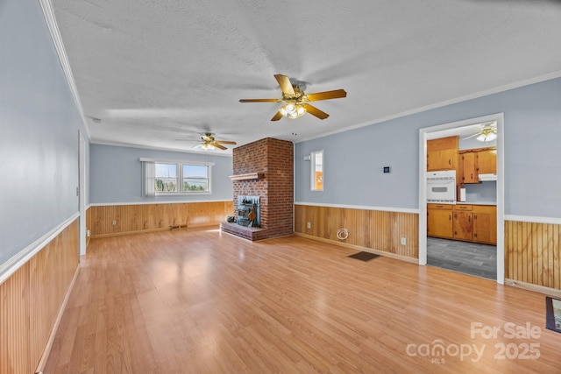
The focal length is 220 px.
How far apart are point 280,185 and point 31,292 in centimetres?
476

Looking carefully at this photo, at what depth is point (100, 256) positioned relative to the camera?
4.21 metres

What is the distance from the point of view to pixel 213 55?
7.20 feet

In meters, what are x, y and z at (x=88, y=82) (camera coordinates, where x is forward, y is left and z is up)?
(2.73, 2.34, 1.27)

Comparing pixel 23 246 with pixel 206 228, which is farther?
pixel 206 228

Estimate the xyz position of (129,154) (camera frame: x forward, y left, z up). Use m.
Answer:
(6.45, 4.34, 0.93)

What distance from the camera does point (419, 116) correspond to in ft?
12.3

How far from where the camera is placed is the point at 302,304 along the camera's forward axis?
2428 mm

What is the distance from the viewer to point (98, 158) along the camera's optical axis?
19.7 feet

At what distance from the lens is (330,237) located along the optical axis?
522 centimetres

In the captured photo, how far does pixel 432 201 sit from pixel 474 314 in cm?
423

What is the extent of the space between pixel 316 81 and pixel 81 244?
199 inches

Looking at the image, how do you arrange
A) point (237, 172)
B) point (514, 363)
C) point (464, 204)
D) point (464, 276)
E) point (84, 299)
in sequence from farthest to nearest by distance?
point (237, 172) > point (464, 204) > point (464, 276) > point (84, 299) > point (514, 363)

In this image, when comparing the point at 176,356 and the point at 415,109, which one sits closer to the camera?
the point at 176,356

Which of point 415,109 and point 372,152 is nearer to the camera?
point 415,109

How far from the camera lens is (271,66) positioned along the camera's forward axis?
2342mm

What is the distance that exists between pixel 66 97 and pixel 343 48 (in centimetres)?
304

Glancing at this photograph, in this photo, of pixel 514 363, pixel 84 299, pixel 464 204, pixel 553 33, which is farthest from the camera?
pixel 464 204

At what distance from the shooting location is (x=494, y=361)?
164cm

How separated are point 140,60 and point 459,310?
4138 millimetres

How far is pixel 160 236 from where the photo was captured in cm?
590

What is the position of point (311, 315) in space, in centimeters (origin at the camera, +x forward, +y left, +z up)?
(221, -31, -127)

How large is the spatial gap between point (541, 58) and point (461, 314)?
2737mm
